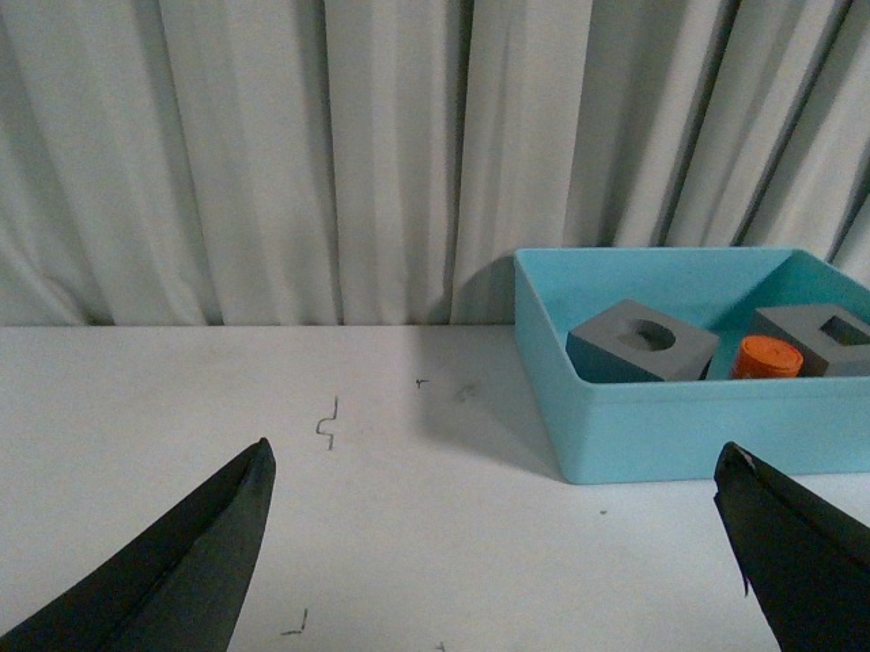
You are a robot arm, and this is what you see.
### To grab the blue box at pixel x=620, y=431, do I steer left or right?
In this image, the blue box sits on the gripper's right.

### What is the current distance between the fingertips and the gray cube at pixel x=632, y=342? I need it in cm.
The distance from the fingertips to the gray cube at pixel x=632, y=342 is 38.8 centimetres.

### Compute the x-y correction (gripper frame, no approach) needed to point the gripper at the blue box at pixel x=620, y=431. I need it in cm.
The in-plane displacement from the gripper axis to the blue box at pixel x=620, y=431 amounts to 12.4 centimetres to the right and 18.3 centimetres down.

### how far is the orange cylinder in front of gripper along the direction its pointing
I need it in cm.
In the pointing direction, the distance still to close between the jaws and the orange cylinder is 29.5 centimetres.

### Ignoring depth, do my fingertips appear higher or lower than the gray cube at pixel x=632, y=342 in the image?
The fingertips are lower in the image.

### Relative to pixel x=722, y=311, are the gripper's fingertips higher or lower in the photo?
The gripper's fingertips are lower in the photo.

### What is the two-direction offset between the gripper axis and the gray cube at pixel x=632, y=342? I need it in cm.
To line the gripper up with the gray cube at pixel x=632, y=342 in its own frame, it should move 15.9 centimetres to the right and 16.5 centimetres down.

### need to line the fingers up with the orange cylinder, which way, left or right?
The lateral correction needed for the orange cylinder is to the right.

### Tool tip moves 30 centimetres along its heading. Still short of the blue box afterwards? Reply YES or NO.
NO

